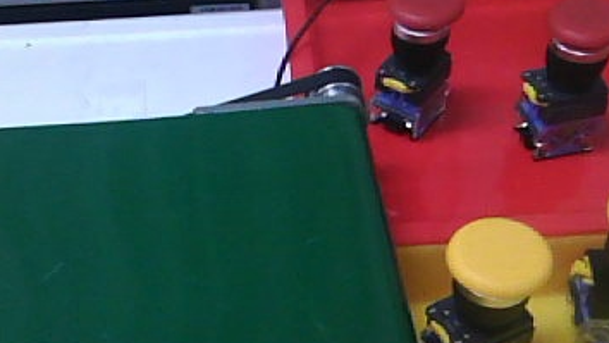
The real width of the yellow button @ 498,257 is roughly 0.035 m.
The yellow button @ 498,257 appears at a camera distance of 0.314 m.
